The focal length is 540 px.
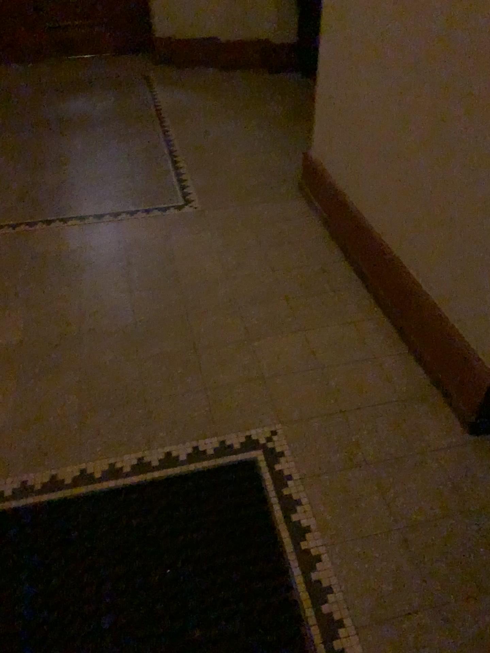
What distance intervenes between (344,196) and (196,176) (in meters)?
1.02

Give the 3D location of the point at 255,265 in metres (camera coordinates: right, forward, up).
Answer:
(0.05, 2.35, 0.24)

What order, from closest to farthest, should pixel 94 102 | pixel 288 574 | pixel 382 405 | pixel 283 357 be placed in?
pixel 288 574, pixel 382 405, pixel 283 357, pixel 94 102

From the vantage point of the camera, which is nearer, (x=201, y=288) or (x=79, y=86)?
(x=201, y=288)

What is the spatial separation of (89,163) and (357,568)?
8.86ft

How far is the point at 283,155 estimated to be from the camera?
326cm

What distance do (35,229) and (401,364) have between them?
181 centimetres

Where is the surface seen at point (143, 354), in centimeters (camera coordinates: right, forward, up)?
(-36, 193, -12)

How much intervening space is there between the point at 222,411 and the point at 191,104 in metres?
2.94

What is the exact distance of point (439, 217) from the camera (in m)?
1.63

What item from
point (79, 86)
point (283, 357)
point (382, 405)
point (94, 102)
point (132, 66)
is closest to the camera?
point (382, 405)

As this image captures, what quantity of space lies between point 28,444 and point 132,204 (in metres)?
1.52

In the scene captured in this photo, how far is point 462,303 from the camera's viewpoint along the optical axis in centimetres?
158

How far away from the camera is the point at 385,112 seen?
73.2 inches

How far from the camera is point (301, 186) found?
2865 millimetres

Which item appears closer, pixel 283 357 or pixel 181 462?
pixel 181 462

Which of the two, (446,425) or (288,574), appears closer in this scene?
(288,574)

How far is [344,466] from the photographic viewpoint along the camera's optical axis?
1.55 m

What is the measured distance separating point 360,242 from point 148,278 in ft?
2.92

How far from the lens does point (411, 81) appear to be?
1.67m

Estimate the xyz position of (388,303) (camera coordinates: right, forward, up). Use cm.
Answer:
(54, 202, 6)

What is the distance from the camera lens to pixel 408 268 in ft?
6.15

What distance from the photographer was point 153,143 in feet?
11.3
